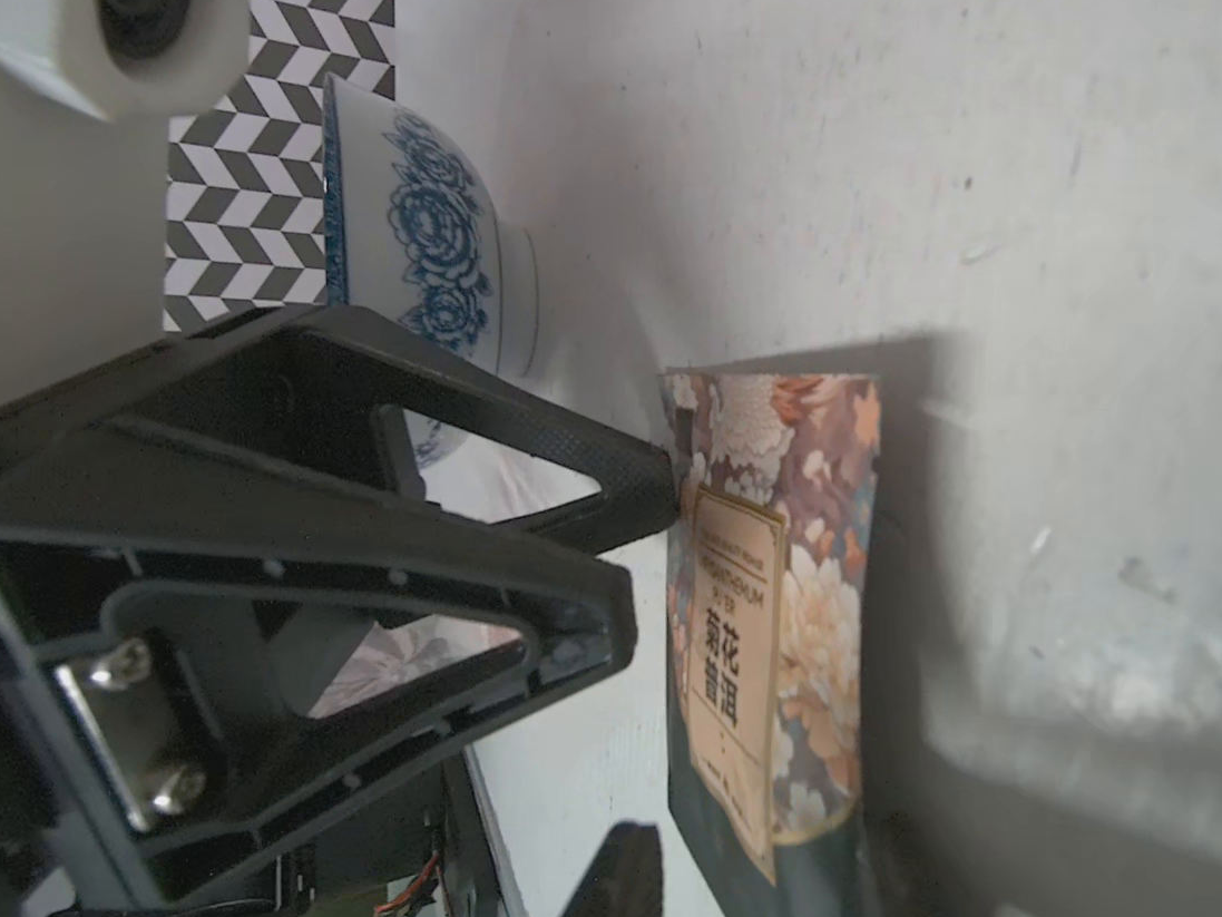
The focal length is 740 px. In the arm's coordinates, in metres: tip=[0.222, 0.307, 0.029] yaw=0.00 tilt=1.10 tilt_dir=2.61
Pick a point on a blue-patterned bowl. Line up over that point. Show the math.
Blue-patterned bowl: at (428, 241)
Spot straight below the gripper: (774, 820)
Offset right in the picture ≈ -0.119 m
Offset up in the picture ≈ 0.092 m
Picture right, in the arm's axes = (cos(yaw), sin(yaw)) = (cos(0.00), sin(0.00)) = (1.000, 0.000)
Picture up, in the arm's axes = (-sin(yaw), cos(yaw)) = (0.000, 1.000)
Move = offset right · picture right + offset up · picture up = -0.119 · (1.000, 0.000) + 0.092 · (0.000, 1.000) = (-0.119, 0.092) m
New position = tip + move = (0.222, 0.307) + (-0.119, 0.092) = (0.103, 0.399) m
Length of the move = √((-0.119)² + 0.092²) = 0.150 m
Lined up already (within 0.02 m)? 0.150 ≥ 0.02, so no
